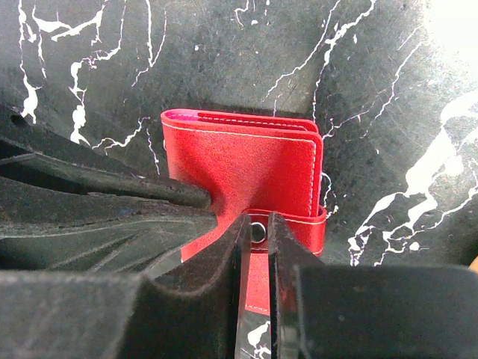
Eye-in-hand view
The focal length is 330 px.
(1) how far to the red card holder at (246, 156) from the fingertips
A rough figure will do.
Solution: 3 cm
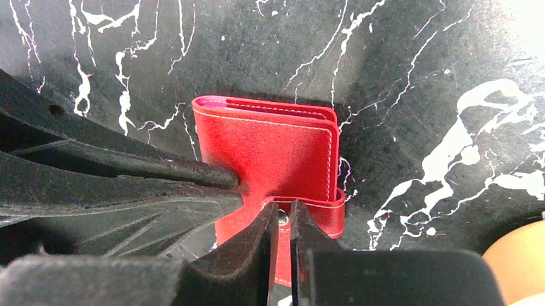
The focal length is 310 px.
(2) how far to the red card holder at (271, 140) from the fingertips
Options: 1 cm | 3 cm | 2 cm | 6 cm
Solution: 3 cm
